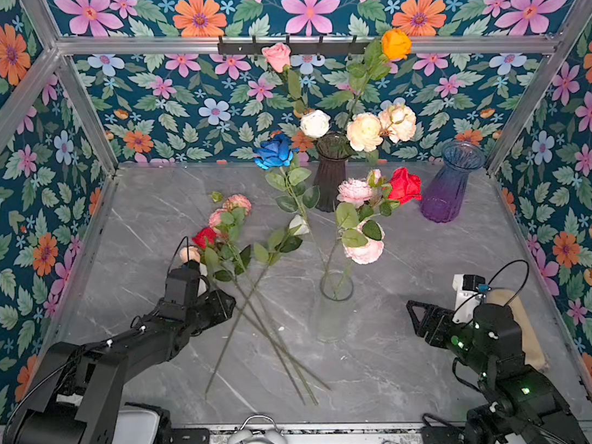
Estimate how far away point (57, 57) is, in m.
0.94
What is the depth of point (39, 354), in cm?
91.6
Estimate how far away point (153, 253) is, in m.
1.03
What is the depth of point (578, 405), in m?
0.80
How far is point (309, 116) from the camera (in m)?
0.72
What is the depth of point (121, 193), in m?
1.17
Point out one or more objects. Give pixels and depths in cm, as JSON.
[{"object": "pink double carnation stem", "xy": [362, 238], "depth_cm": 64.0}, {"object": "cream white rose stem", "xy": [290, 237], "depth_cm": 102.7}, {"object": "dark pink ribbed glass vase", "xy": [331, 150], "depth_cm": 93.0}, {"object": "clear glass cup", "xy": [336, 289], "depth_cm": 78.9}, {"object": "pink rose stem", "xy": [277, 55], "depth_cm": 84.5}, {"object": "yellow rose stem", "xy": [396, 43], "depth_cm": 86.1}]
